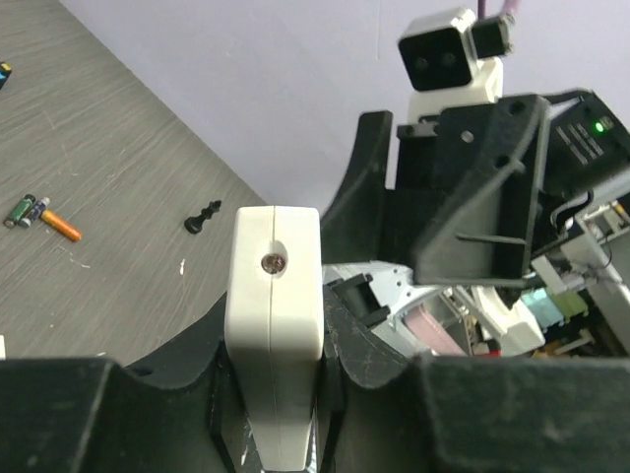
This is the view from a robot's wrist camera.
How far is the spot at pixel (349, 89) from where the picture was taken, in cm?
Approximately 71 centimetres.

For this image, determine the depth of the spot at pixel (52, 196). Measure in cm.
Approximately 44 centimetres.

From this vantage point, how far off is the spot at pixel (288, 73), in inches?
Approximately 28 inches.

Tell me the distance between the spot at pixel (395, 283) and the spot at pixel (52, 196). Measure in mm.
Approximately 417 millimetres.

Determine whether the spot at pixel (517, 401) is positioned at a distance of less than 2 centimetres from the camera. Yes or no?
No.

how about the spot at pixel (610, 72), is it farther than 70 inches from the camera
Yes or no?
No.

